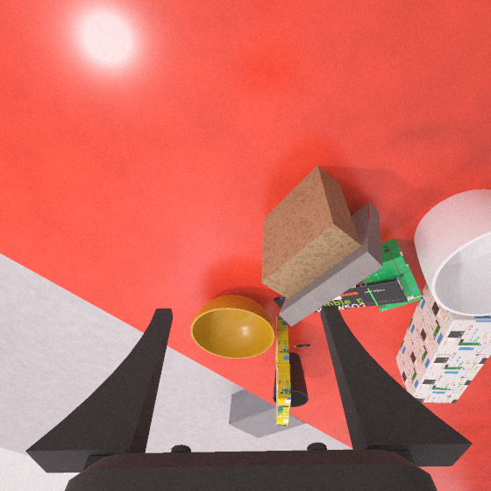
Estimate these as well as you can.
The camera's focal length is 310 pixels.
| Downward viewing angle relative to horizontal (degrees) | 51° |
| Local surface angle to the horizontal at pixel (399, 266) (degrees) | 0° |
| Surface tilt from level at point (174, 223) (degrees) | 0° |
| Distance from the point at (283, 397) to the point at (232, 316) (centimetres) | 15.1 cm |
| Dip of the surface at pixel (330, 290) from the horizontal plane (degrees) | 21° |
